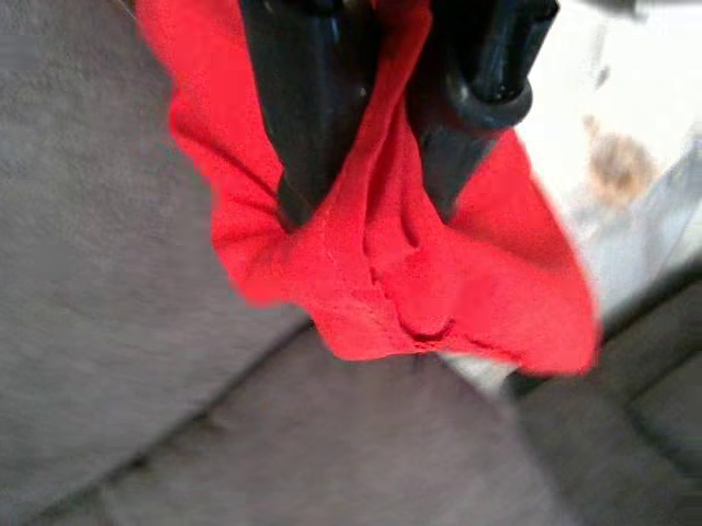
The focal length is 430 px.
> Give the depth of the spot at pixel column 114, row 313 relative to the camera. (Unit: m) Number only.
0.263
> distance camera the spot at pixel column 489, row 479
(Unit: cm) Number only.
26.7
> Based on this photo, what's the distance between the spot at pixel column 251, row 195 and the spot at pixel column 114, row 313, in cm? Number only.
19.2
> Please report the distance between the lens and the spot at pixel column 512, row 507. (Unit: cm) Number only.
27.4
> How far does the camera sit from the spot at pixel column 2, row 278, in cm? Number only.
23.2
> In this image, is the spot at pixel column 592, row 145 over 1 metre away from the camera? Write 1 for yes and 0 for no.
0
